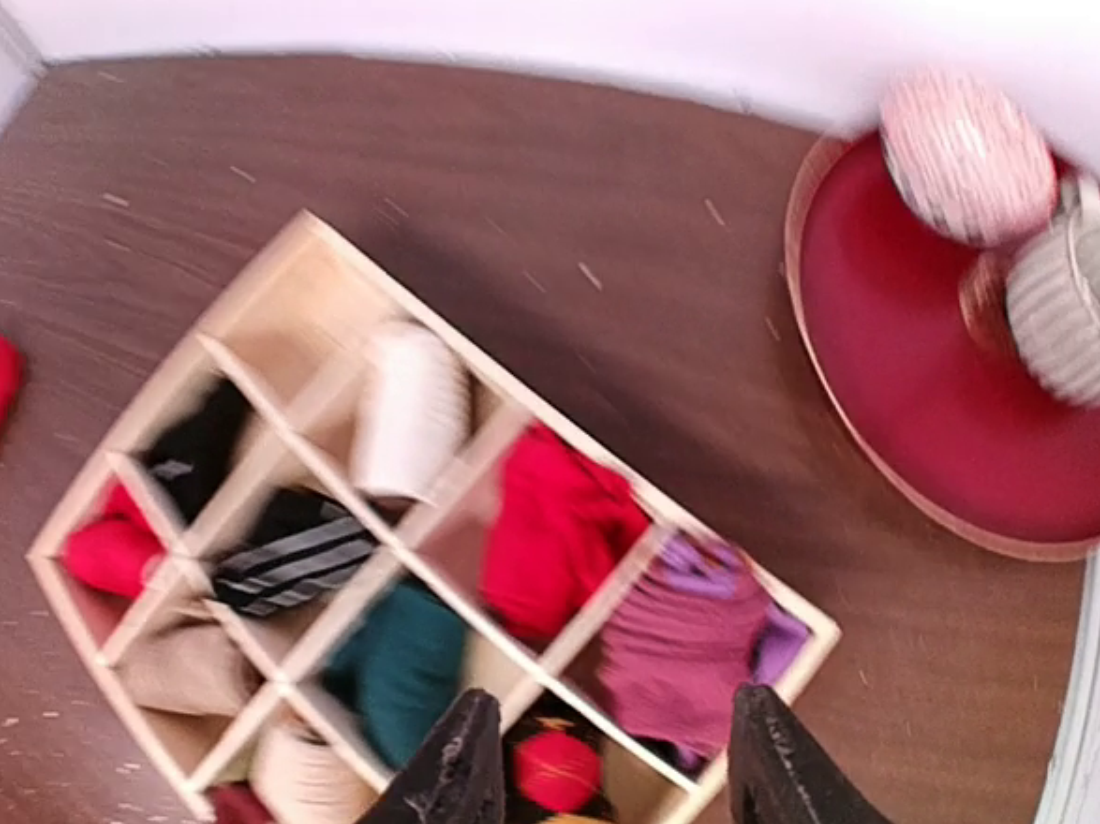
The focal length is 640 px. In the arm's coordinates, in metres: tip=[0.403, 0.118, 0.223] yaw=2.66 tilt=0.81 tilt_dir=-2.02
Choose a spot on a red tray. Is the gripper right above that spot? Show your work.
Red tray: pixel (1035, 476)
Where the gripper would land: (626, 667)
Gap right in the picture ≈ 0.240 m
Gap up in the picture ≈ 0.079 m
Picture right, in the arm's axes = (cos(yaw), sin(yaw)) = (cos(2.66), sin(2.66)) = (-0.886, 0.463)
Picture up, in the arm's axes = (-sin(yaw), cos(yaw)) = (-0.463, -0.886)
Move = gap right * picture right + gap up * picture up = 0.240 * (-0.886, 0.463) + 0.079 * (-0.463, -0.886) = (-0.249, 0.041) m
New position = tip + move = (0.403, 0.118) + (-0.249, 0.041) = (0.154, 0.159) m
Distance to move = sqrt((-0.249)^2 + 0.041^2) = 0.252 m
Lined up (within 0.02 m)? 0.252 >= 0.02, so no
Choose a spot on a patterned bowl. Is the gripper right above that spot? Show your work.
Patterned bowl: pixel (967, 158)
Where the gripper would land: (626, 667)
Gap right in the picture ≈ 0.211 m
Gap up in the picture ≈ 0.256 m
Picture right, in the arm's axes = (cos(yaw), sin(yaw)) = (cos(2.66), sin(2.66)) = (-0.886, 0.463)
Picture up, in the arm's axes = (-sin(yaw), cos(yaw)) = (-0.463, -0.886)
Move = gap right * picture right + gap up * picture up = 0.211 * (-0.886, 0.463) + 0.256 * (-0.463, -0.886) = (-0.305, -0.129) m
New position = tip + move = (0.403, 0.118) + (-0.305, -0.129) = (0.098, -0.011) m
Distance to move = sqrt((-0.305)^2 + (-0.129)^2) = 0.331 m
Lined up (within 0.02 m)? 0.331 >= 0.02, so no
